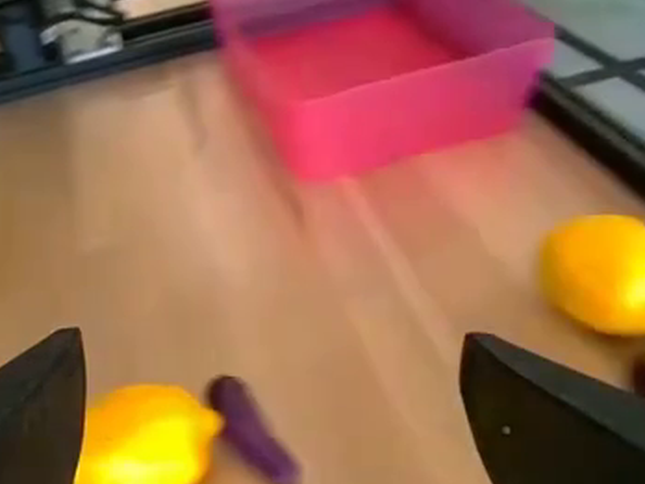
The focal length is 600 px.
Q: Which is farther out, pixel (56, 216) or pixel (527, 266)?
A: Pixel (56, 216).
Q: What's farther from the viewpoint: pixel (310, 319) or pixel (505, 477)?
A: Pixel (310, 319).
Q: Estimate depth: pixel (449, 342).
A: 31.9 cm.
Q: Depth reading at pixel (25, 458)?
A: 6.9 cm.
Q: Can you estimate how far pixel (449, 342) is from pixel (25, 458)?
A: 27.0 cm.
